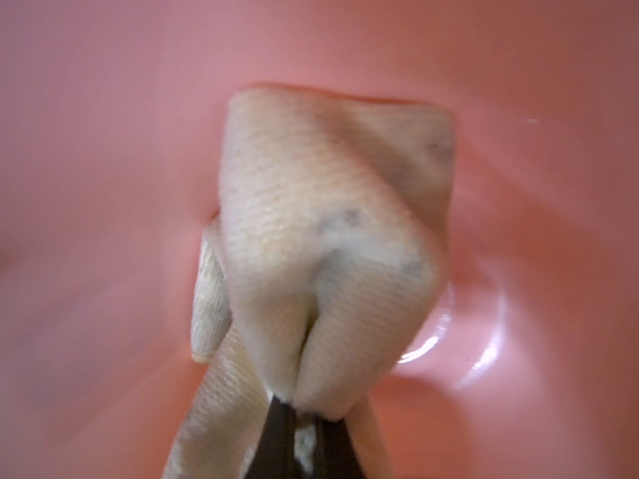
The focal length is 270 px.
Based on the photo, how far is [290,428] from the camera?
0.246 ft

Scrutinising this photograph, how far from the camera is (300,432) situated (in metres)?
0.073

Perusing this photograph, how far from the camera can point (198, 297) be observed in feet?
0.424

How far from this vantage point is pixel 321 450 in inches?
2.83

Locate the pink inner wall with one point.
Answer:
(82,166)

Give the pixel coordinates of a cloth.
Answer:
[348,351]

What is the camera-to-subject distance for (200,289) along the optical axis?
0.423ft

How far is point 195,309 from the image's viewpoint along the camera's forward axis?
0.131m

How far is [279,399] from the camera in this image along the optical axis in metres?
0.085

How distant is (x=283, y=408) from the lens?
82 mm

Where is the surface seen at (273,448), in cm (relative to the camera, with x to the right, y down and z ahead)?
(-1.2, 5.0, 6.8)
